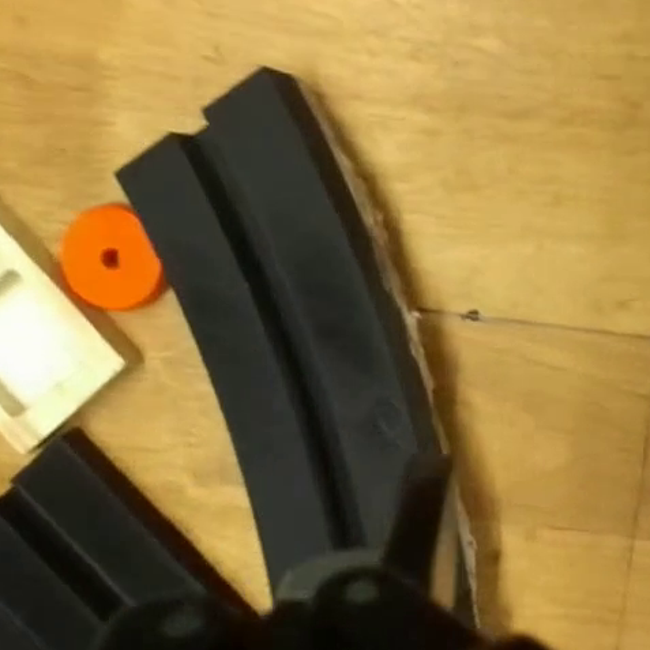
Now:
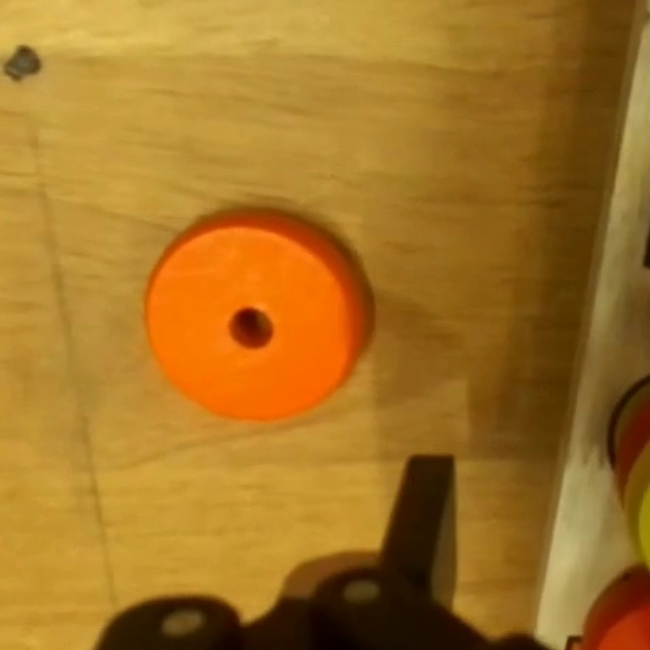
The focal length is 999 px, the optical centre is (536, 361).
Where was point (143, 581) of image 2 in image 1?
[644, 605]
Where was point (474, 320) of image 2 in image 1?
out of view
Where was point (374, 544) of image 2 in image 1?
out of view
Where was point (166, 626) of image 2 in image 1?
on the gripper
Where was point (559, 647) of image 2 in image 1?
out of view
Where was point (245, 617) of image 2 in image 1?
out of view
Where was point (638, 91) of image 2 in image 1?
out of view
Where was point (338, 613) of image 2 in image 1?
on the gripper
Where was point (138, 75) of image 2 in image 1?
out of view
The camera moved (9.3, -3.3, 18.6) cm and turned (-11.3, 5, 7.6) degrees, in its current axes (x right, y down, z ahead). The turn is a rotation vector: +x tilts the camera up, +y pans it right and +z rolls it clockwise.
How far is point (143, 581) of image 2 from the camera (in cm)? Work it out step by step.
Same point in image 1: (644, 605)
Lens distortion: small
Corrected for the turn = (644, 605) rotated by (11.3, -5, -7.6) degrees = (572, 393)
Shift in x = 572 - 143 = 429 px
Pixels from centre = 572 - 536 = 36 px
Depth = (focal length · move right - pixels from centre · move ahead) / shift = (999 · 9.3 - 36 · 18.6) / 429 = (9290.7 - 669.6) / 429 = 8621.1 / 429 = 20.1 cm
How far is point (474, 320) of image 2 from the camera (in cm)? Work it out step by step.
Same point in image 1: out of view, so can't triangulate
Depth by eye ≈ 18.9 cm
